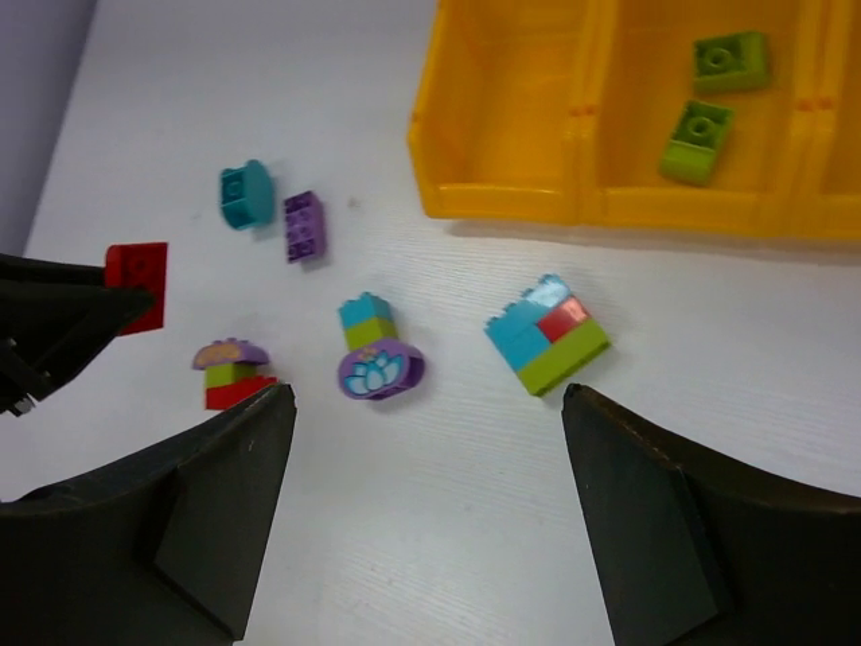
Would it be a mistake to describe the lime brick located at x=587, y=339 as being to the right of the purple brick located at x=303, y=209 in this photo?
no
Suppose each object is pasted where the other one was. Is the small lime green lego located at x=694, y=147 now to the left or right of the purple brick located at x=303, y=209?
left
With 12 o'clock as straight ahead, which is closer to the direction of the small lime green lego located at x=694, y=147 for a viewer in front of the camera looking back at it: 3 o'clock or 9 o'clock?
9 o'clock
